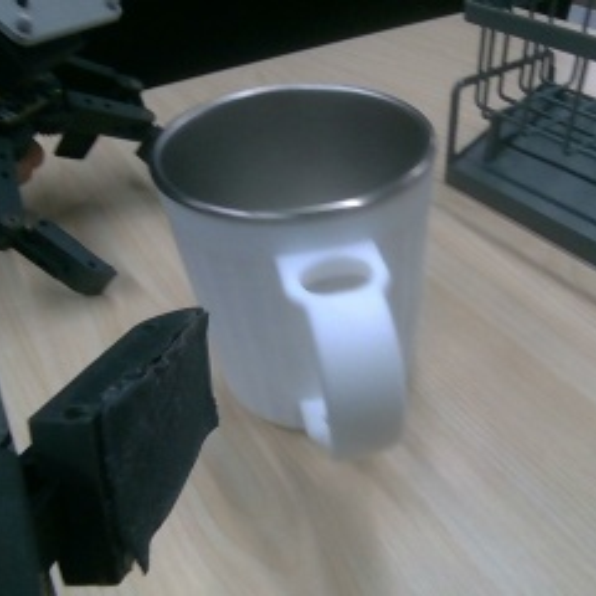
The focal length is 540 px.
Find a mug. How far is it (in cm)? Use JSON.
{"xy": [294, 249], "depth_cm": 13.8}
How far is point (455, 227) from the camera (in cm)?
30.2
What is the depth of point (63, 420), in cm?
6.1
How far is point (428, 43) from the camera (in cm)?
53.4
